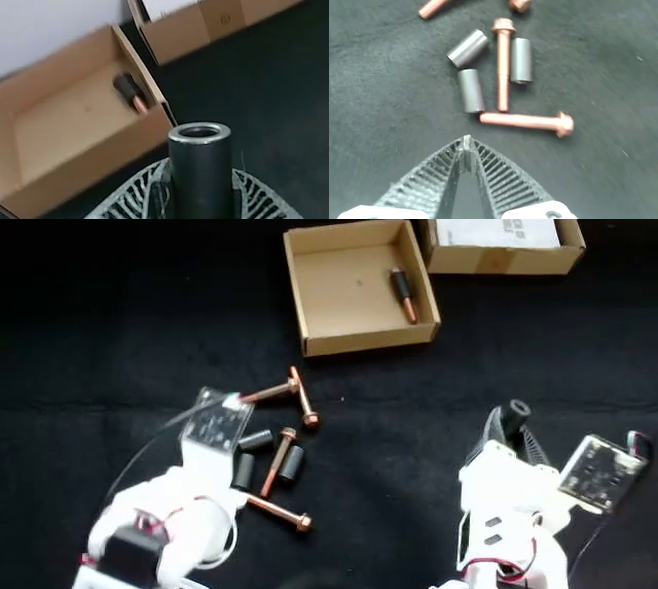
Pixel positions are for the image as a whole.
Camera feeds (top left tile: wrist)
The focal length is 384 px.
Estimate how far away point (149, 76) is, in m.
0.331
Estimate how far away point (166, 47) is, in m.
0.399
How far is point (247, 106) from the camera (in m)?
0.346
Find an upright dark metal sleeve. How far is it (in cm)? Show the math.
Position in the image: (199, 197)
Endpoints: (172, 187), (232, 185)
Size in the image = √((232 − 172)² + (187 − 185)²) = 60 px
True size ≈ 1.9 cm
Distance = focal length × true size ÷ size in the image = 384 × 1.9 ÷ 60 = 12.2 cm
